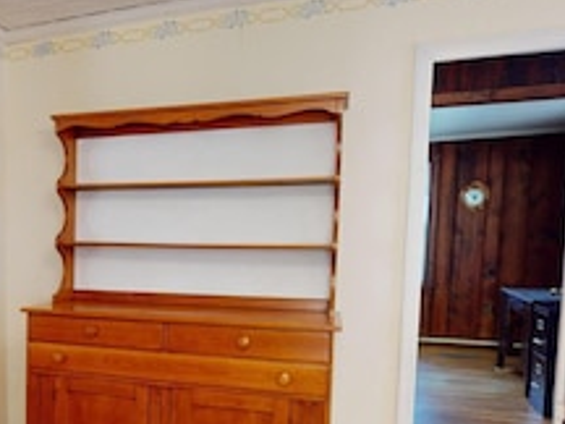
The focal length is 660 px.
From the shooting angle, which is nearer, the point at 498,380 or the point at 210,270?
the point at 210,270

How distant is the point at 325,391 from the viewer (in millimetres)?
2517

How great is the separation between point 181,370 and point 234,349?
8.8 inches

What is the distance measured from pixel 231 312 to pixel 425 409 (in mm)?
2817

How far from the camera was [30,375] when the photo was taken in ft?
8.51

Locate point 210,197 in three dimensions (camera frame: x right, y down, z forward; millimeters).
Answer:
(-352, -64, 3143)

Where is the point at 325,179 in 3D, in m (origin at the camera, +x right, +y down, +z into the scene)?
(0.14, -0.12, 2.96)

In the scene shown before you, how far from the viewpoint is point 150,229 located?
3162mm

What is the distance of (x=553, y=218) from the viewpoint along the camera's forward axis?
323 inches

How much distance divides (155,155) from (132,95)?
0.32 m

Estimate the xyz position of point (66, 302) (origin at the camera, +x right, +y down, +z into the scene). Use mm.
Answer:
(-1045, 435, 3058)

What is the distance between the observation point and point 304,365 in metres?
2.53

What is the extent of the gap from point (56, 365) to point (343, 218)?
1391 mm

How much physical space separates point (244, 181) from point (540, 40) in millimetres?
1184

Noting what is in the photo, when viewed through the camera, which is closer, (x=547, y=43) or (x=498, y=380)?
(x=547, y=43)

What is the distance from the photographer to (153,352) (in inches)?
101

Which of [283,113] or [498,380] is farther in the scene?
[498,380]

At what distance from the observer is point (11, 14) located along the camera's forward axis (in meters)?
3.04

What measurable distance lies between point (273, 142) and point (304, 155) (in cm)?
15

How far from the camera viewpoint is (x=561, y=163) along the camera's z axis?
822 cm

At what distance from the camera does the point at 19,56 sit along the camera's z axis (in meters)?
3.28
